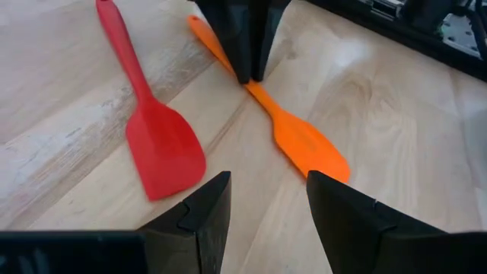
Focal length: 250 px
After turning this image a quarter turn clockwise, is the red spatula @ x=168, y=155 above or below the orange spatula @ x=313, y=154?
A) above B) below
A)
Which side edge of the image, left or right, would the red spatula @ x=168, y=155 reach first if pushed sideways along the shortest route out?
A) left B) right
A)
